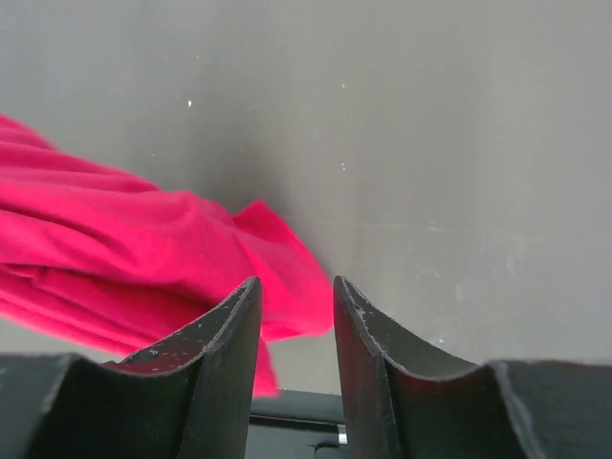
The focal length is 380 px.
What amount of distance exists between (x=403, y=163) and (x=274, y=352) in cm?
24.0

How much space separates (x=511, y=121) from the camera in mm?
381

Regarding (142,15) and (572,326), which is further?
(142,15)

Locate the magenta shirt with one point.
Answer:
(124, 258)

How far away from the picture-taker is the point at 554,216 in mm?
376

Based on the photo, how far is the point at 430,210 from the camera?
387 mm

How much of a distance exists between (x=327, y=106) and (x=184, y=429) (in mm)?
380

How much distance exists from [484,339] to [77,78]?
52.8 cm

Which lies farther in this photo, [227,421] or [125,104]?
[125,104]

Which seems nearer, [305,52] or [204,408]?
[204,408]

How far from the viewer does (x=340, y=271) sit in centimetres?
39.4

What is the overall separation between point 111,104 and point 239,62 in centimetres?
15.3

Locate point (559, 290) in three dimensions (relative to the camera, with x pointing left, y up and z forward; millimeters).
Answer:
(-257, -58, 374)

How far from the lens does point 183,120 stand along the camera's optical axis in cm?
41.1

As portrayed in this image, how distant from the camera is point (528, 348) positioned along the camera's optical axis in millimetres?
376

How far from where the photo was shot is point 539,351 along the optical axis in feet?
1.23

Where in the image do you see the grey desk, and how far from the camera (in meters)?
[430, 143], 0.388 meters

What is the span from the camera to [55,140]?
42.3 cm

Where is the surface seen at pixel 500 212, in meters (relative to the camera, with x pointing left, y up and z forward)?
(-0.199, 0.020, 0.381)
